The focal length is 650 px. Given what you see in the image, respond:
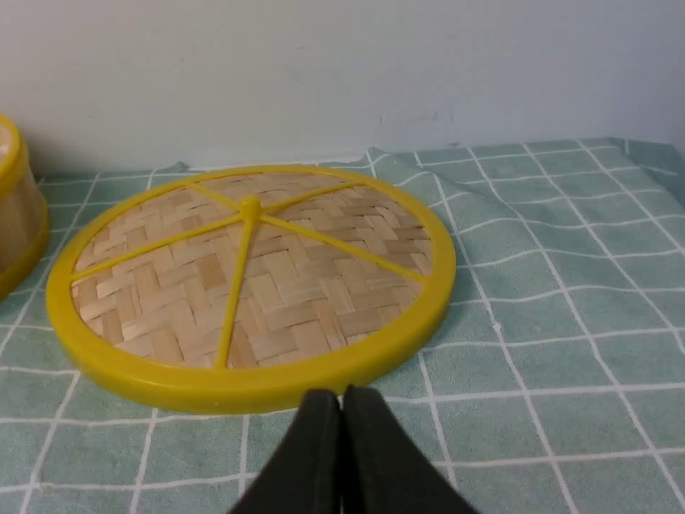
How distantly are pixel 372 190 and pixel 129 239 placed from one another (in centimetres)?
16.8

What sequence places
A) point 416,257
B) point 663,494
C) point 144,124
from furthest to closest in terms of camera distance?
point 144,124, point 416,257, point 663,494

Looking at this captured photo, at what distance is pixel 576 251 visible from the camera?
421mm

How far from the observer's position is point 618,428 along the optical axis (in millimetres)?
297

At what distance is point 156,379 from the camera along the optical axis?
0.30 m

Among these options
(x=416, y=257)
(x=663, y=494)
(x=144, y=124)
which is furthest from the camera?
(x=144, y=124)

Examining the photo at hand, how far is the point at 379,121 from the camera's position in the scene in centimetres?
55.0

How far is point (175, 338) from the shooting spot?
32.5 centimetres

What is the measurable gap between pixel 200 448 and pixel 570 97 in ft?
1.39

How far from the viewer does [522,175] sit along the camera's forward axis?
1.704ft

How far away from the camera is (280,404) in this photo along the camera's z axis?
0.30m

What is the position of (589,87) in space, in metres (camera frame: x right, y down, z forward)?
(0.201, -0.138, 0.546)

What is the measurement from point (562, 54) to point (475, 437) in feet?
1.16

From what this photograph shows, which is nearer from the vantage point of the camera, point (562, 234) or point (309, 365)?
point (309, 365)

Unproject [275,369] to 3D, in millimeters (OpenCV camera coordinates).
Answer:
(-32, 53, 307)

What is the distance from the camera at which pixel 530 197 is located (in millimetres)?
487

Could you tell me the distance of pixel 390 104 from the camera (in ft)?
1.77

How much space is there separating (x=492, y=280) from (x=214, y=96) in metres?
0.28

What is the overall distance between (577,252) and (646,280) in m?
0.04

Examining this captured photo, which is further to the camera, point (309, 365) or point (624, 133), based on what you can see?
point (624, 133)

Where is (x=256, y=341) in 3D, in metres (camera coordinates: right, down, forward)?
(-0.043, 0.042, 0.322)

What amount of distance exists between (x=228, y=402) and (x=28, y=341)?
13.7 centimetres

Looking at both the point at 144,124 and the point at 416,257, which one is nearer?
the point at 416,257
